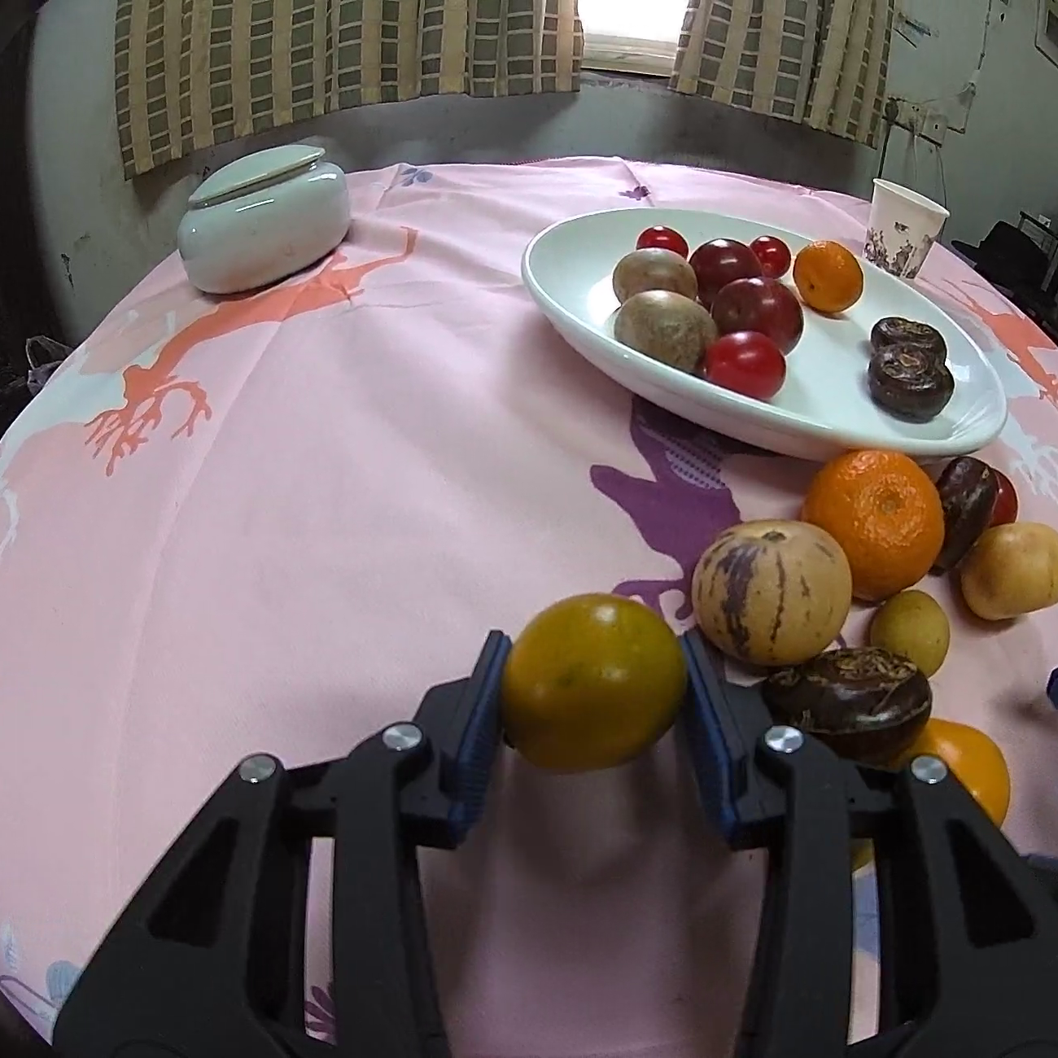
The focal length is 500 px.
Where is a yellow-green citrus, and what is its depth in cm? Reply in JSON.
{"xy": [593, 682], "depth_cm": 9.0}
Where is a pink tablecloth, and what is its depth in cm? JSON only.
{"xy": [331, 489], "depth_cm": 15.5}
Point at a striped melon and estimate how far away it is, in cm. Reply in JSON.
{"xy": [771, 591], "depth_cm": 10.6}
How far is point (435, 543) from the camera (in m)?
0.146
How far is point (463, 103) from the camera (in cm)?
67.5
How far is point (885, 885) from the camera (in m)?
0.054
